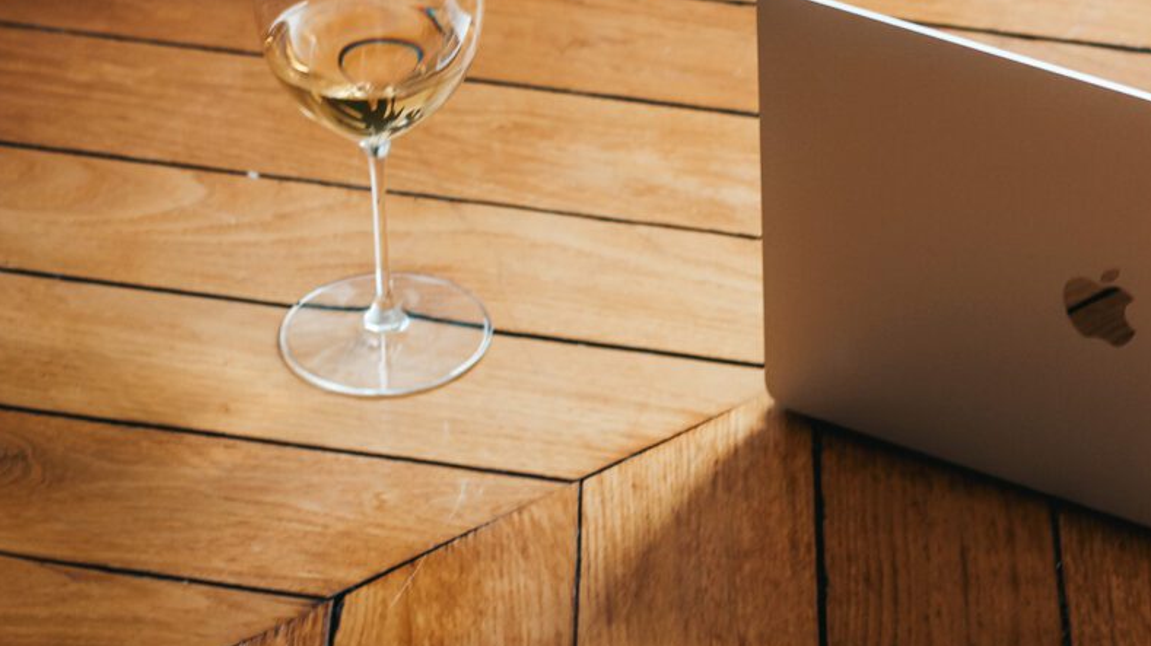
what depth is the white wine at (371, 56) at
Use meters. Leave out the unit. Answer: 1.292
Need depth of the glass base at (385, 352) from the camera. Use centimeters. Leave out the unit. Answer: 142.4
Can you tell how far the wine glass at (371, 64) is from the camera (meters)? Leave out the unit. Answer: 1.291
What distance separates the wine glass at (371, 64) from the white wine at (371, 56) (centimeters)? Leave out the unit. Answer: 0.3
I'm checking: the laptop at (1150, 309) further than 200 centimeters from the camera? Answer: No.
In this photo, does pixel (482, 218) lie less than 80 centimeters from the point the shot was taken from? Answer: No.
